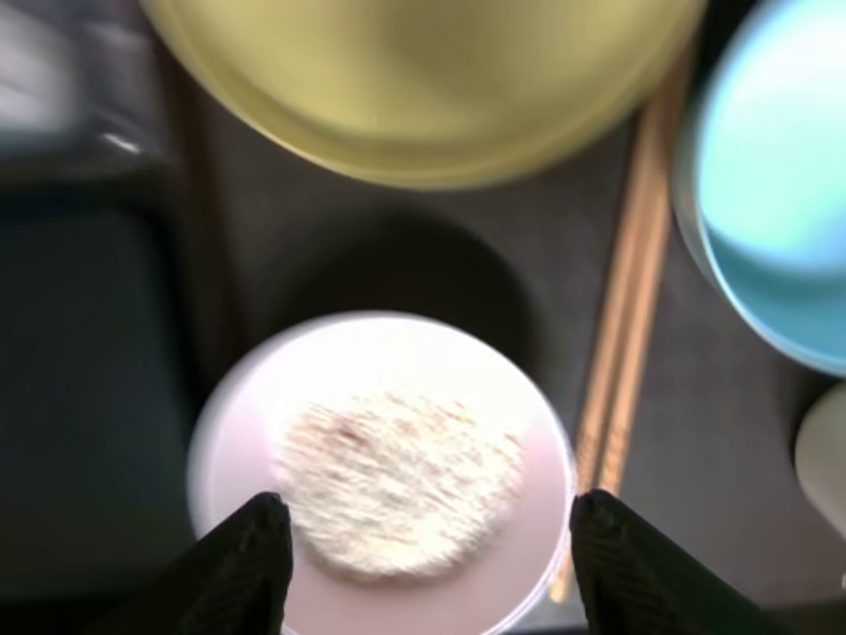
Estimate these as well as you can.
1. In the gripper's frame, what is the left/right and up/down move toward the yellow plate at [427, 94]?
Right 0.1 cm / up 5.5 cm
2. Which side of the fingers is the white bowl at [353, 346] on, and how far over?
Left 2.5 cm
3. Along the gripper's axis, how far is the yellow plate at [427, 94] ahead of the jaws?
14.3 cm
